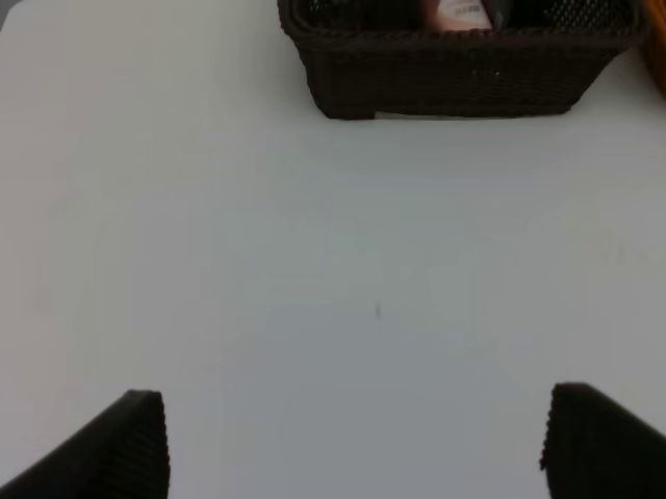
(1) With depth held fixed, what translation aligns the gripper with the dark basket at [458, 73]? A rough figure will do.
Solution: 10 cm right, 1 cm up
